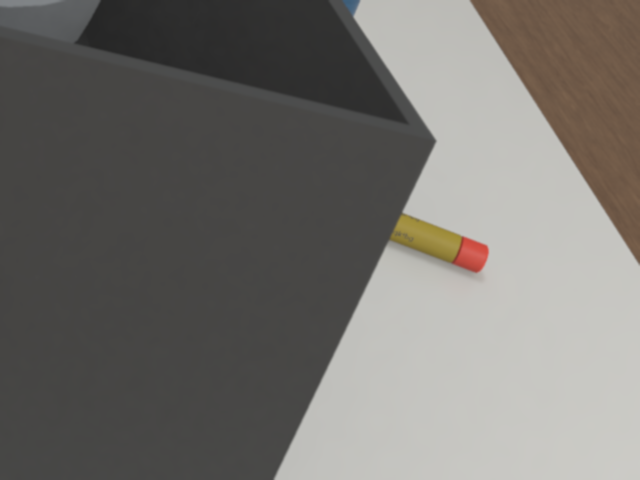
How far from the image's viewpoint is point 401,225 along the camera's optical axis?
504mm

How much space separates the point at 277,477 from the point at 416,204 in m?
0.210

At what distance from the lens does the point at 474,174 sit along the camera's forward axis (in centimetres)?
60.1

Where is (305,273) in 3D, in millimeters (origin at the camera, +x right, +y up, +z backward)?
(-3, -7, -290)

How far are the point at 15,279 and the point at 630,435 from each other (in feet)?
0.841

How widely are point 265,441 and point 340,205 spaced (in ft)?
0.219

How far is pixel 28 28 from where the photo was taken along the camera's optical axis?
12.50 inches

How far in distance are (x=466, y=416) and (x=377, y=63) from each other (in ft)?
0.515

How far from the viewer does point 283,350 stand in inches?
11.85

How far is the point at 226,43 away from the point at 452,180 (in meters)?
0.210

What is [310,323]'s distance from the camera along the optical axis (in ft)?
0.979

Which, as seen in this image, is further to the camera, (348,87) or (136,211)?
(348,87)

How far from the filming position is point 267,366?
0.992 feet

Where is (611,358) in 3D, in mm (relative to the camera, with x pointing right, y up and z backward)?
(110, -45, -498)

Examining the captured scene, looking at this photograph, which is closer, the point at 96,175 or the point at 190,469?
the point at 96,175

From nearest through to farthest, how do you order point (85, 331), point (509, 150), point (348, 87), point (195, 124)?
1. point (195, 124)
2. point (85, 331)
3. point (348, 87)
4. point (509, 150)

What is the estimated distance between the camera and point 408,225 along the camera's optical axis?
504mm

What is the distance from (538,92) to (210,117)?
2.810 meters

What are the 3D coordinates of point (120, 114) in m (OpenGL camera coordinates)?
(-0.039, 0.024, -0.256)

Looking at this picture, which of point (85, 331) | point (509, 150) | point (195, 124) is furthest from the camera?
point (509, 150)

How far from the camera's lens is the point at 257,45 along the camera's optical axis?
0.372 metres

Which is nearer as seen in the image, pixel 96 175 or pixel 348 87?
pixel 96 175

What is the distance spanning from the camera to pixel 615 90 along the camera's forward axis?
10.677ft
